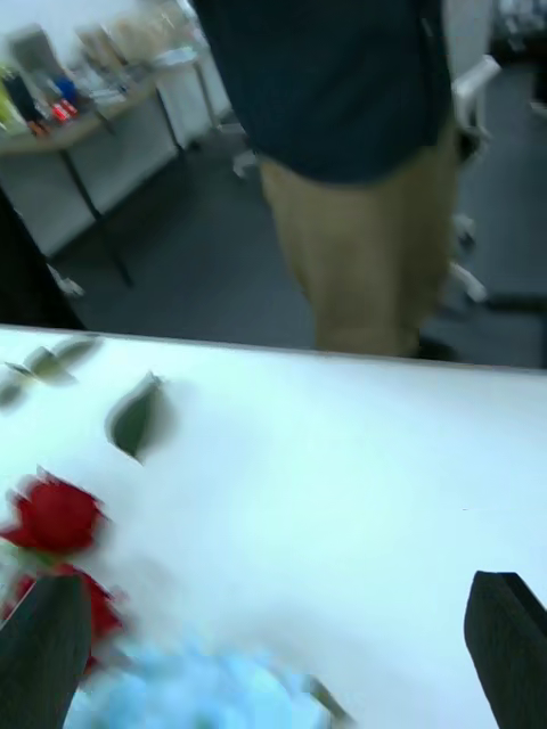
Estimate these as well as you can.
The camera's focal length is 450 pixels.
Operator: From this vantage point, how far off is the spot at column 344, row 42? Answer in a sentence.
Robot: From where the picture was taken, the spot at column 344, row 42 is about 43.3 centimeters away.
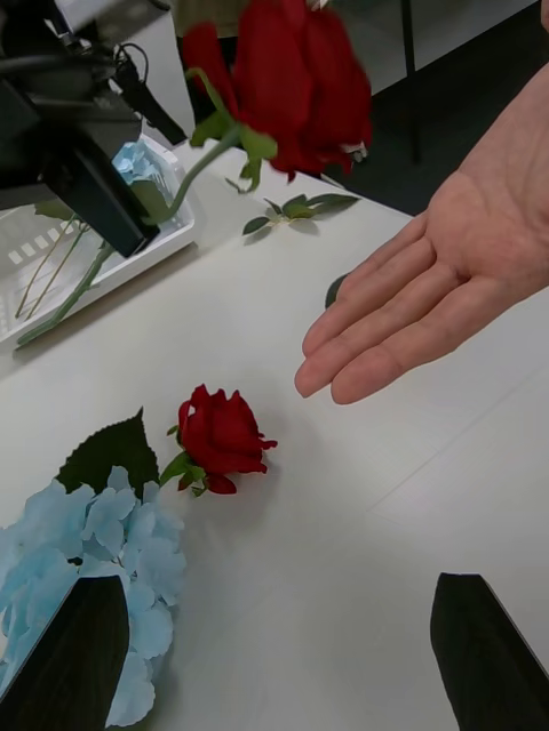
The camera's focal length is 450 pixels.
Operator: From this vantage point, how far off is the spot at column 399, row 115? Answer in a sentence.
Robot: From where the picture was taken, the spot at column 399, row 115 is about 238.4 centimeters away.
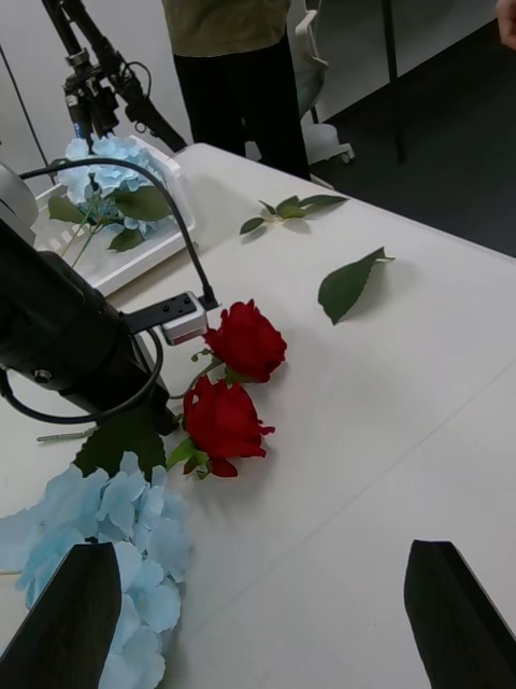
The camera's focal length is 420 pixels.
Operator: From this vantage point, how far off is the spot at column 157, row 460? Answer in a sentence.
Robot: From where the picture was taken, the spot at column 157, row 460 is about 34.9 centimeters away.
